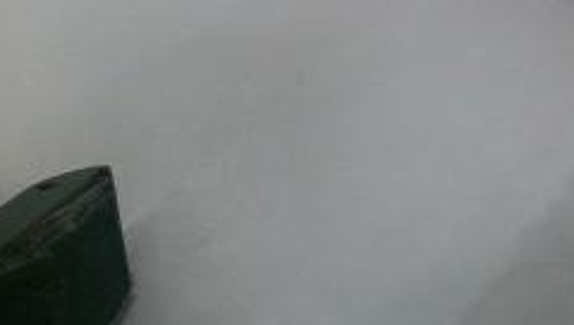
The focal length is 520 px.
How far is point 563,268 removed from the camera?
0.314 feet

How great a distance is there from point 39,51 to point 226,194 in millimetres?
58

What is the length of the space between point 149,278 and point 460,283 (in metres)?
0.06

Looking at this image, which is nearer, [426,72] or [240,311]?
[240,311]

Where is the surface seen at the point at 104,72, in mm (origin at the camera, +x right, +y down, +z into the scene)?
(-41, -20, 124)

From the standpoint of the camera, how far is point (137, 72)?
12.3 cm

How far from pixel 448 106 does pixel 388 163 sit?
2.0 cm

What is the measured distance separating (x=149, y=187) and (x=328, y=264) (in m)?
0.04

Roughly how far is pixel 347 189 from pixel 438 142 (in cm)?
2.3

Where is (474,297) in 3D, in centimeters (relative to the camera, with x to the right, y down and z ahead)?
(3.6, 2.6, 9.4)

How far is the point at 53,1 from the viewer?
0.441ft

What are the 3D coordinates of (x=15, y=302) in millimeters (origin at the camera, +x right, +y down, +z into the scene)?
(-33, 17, 65)

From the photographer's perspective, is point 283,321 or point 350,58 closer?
point 283,321

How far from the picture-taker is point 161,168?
0.11 meters

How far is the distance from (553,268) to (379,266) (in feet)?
0.11

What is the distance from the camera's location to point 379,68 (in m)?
0.12

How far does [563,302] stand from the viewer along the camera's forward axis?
0.09 m

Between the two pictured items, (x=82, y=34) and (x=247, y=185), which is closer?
(x=247, y=185)

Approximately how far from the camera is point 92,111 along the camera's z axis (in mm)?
119

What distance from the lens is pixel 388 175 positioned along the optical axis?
0.11 metres

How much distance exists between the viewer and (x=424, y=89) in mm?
117
